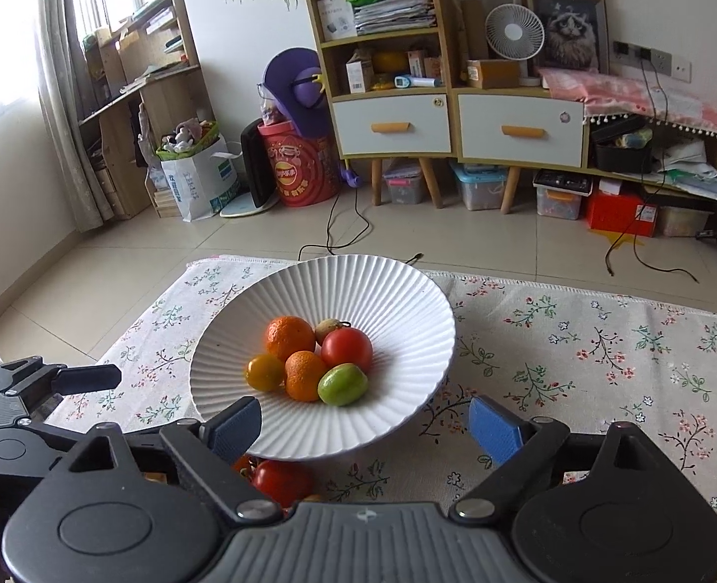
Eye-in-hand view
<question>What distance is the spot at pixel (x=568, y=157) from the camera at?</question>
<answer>87.7 cm.</answer>
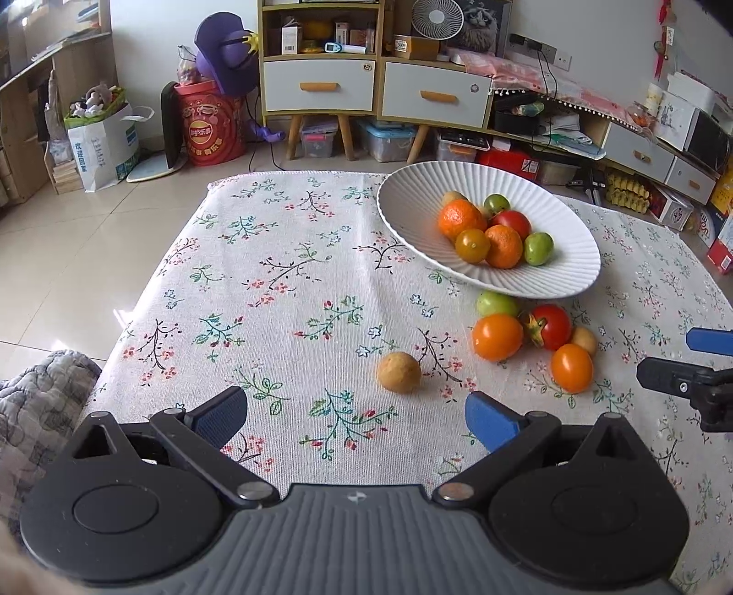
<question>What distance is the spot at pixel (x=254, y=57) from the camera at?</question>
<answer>86.8 cm.</answer>
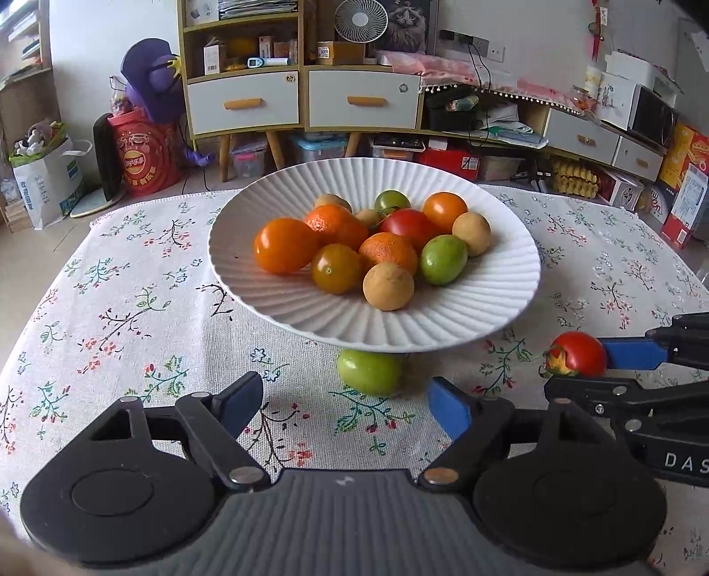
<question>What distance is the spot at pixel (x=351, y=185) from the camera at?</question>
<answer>26.4 cm.</answer>
